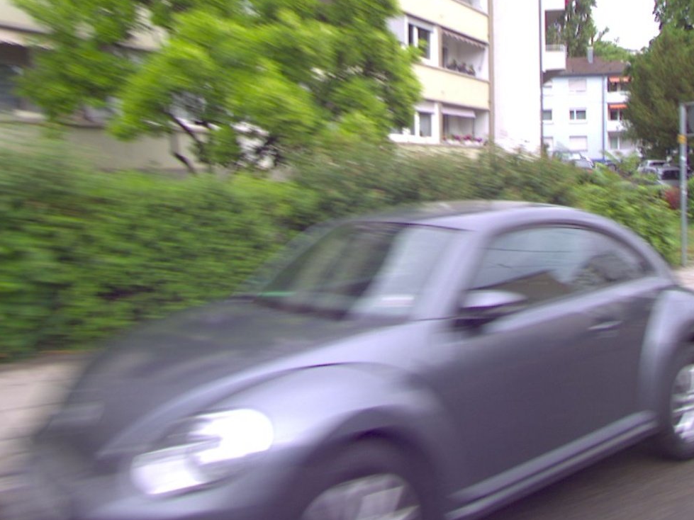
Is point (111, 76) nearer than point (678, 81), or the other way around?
point (111, 76)

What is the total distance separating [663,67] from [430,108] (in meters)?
10.9

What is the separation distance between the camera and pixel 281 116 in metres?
8.58

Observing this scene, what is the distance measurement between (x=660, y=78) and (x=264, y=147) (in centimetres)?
2400

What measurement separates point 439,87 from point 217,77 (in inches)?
701

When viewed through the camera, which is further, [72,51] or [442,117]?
[442,117]

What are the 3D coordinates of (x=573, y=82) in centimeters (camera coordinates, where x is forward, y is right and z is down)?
(6859, 2289, -1713)

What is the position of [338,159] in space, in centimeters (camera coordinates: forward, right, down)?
(970, -11, -135)

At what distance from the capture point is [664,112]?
89.3ft

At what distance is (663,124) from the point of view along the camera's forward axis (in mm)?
27320

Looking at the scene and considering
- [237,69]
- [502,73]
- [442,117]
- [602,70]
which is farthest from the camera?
[602,70]

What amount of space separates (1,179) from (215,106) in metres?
4.81

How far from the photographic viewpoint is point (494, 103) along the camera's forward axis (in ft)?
104

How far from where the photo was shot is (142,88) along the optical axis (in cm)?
895

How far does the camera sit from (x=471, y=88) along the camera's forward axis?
27.9m

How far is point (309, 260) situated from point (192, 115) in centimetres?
632

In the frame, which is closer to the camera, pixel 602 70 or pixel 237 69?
pixel 237 69

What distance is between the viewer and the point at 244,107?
28.8 ft

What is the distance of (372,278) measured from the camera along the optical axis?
4.45 meters

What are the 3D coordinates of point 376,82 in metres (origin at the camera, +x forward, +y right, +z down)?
(12.42, 0.54, -3.07)

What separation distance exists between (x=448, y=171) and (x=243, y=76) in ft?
9.48

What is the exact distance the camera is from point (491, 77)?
2939 cm

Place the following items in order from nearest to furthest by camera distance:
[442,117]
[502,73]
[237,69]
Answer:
1. [237,69]
2. [442,117]
3. [502,73]
